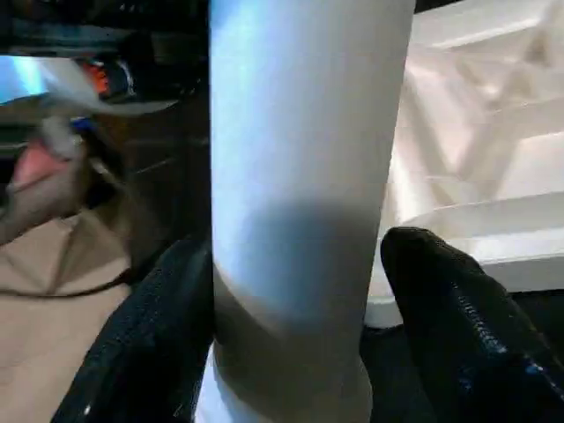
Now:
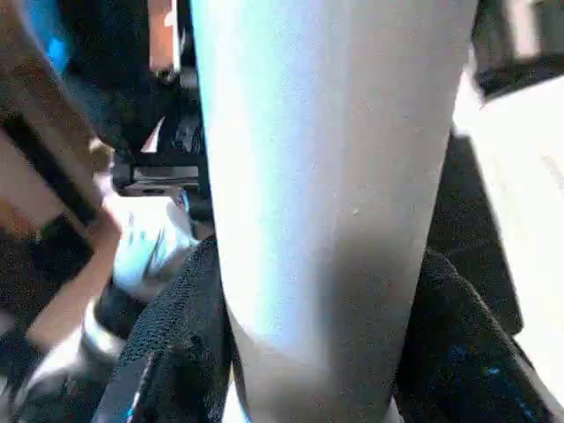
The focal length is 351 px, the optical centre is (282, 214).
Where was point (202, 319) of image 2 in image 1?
on the gripper
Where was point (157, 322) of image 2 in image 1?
on the gripper
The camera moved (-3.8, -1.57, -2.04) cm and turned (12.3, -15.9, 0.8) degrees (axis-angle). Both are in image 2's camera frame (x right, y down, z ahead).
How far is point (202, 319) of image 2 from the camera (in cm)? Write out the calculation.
Same point in image 1: it moves with the camera, so can't triangulate
Depth: about 6.6 cm
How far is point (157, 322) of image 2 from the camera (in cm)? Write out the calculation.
Same point in image 1: it moves with the camera, so can't triangulate
Depth: about 6.4 cm
